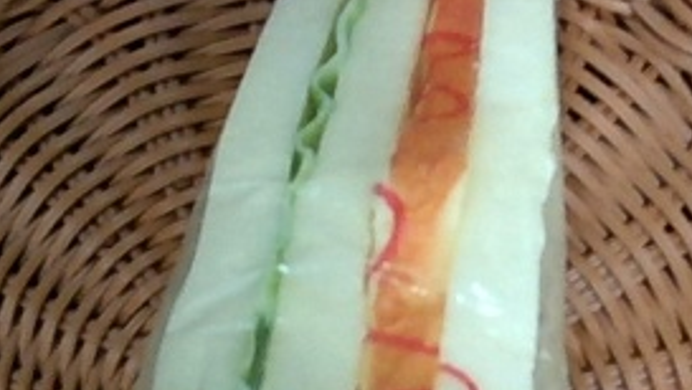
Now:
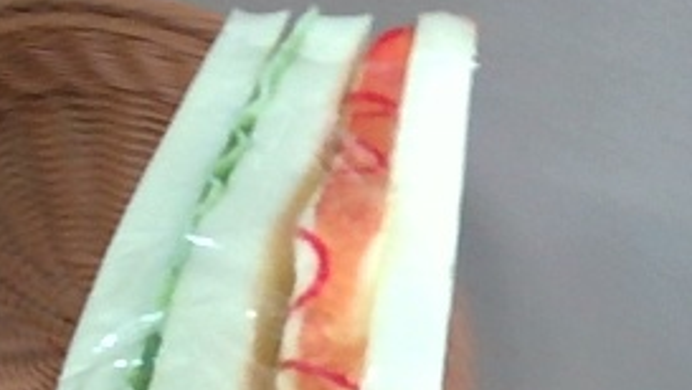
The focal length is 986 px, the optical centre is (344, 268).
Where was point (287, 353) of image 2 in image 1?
moved
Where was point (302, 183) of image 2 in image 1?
moved
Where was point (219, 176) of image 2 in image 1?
moved
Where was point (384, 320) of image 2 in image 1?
moved
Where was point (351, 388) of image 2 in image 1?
moved
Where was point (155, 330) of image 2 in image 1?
moved
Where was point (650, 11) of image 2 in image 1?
out of view
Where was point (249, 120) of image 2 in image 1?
moved
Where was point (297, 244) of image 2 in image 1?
moved
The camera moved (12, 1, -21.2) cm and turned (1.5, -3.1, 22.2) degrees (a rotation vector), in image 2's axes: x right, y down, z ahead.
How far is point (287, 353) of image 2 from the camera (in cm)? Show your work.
Match in image 1: it moved, so can't triangulate
Depth ≈ 12.4 cm
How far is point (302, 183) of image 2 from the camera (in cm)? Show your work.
Match in image 1: it moved, so can't triangulate
Depth ≈ 13.6 cm
